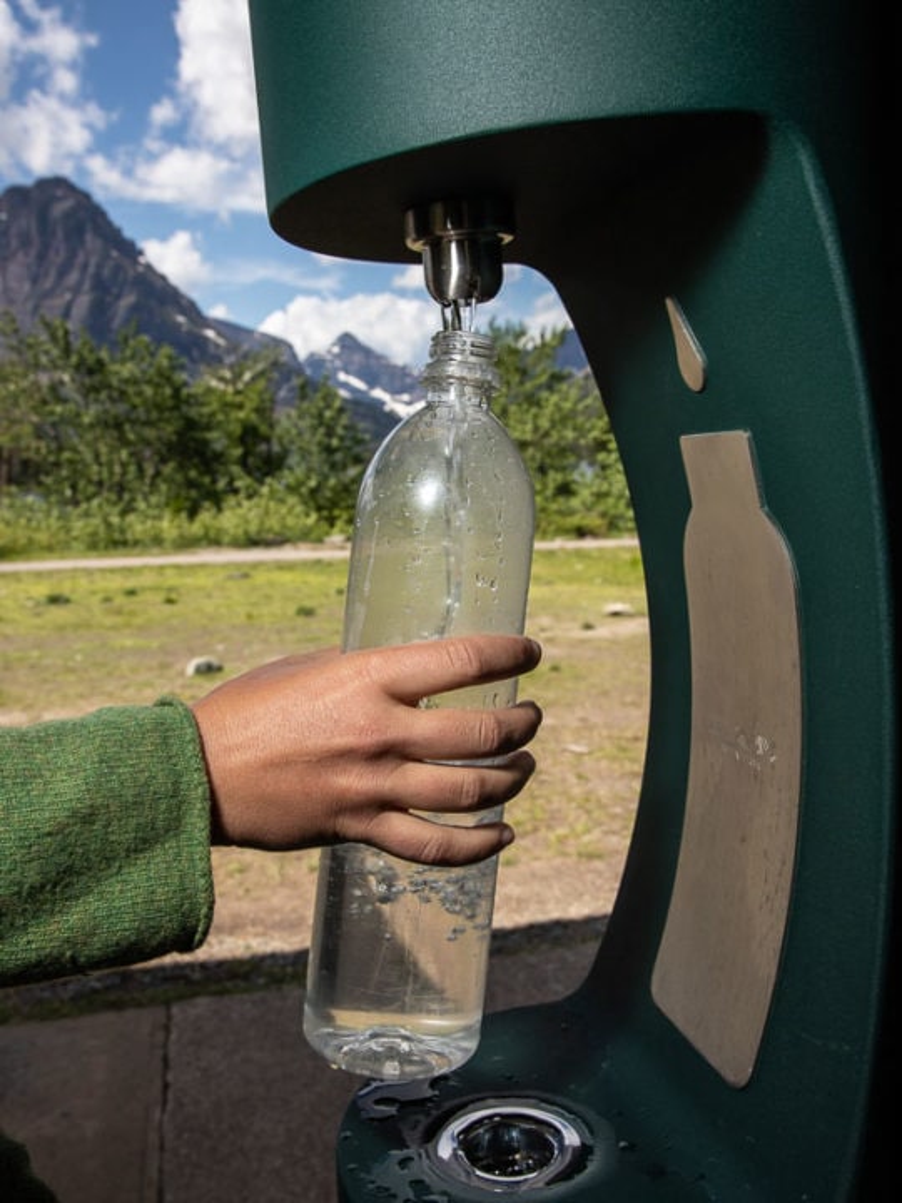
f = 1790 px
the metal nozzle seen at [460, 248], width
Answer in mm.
It measures about 43 mm.
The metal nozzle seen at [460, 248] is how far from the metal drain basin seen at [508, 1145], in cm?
About 39.5 cm.
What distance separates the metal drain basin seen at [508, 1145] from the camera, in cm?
Around 80.3 cm.
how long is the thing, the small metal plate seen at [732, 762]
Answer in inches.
It's about 10.8 in long.
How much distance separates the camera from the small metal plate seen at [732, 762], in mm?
772 mm from the camera.
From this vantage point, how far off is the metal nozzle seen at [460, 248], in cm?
Looks like 73.0 cm.
